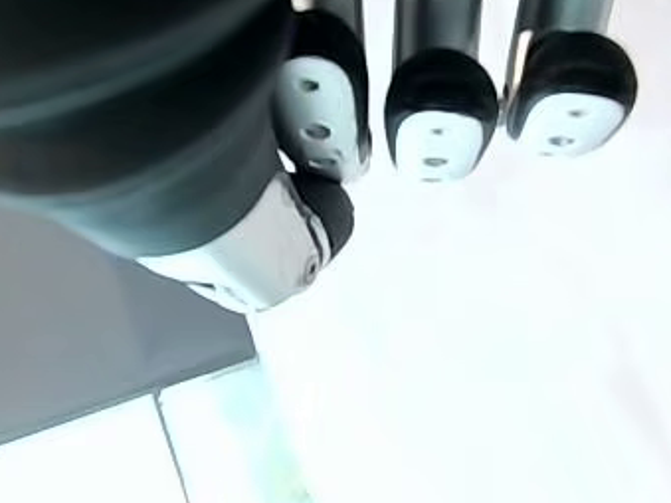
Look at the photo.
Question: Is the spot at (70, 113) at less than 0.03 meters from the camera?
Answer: No.

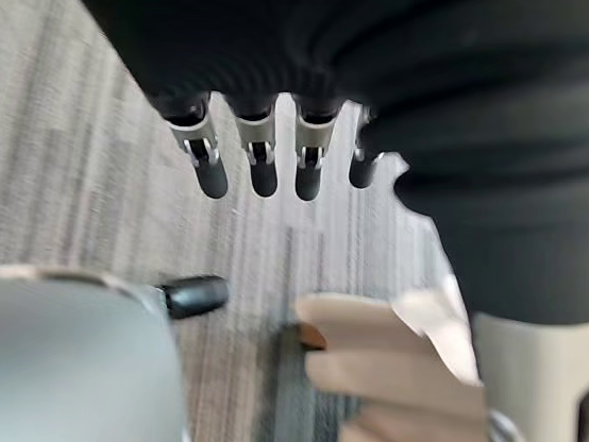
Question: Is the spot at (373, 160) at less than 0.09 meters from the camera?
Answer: No.

